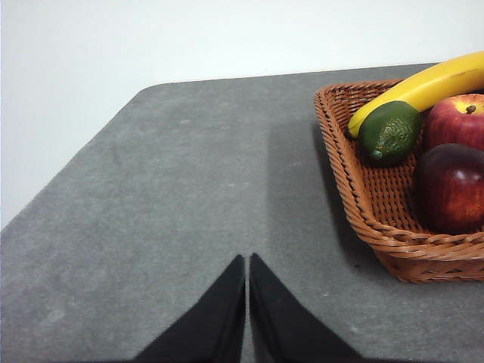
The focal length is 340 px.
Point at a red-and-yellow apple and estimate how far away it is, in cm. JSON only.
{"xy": [454, 120], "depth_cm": 30.1}
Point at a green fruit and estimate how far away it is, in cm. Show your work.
Pixel: (390, 128)
Opposite edges: (368, 154), (413, 108)
Apparent span = sqrt((413 - 368)^2 + (154 - 108)^2) = 64 px
Physical span ≈ 6.7 cm
Distance = focal length * physical span / apparent span = 340 * 6.7 / 64 = 35.6 cm
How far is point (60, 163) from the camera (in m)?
0.83
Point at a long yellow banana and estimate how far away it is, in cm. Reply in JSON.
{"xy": [457, 76], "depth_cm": 36.8}
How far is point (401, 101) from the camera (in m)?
0.36
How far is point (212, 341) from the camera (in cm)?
7.3
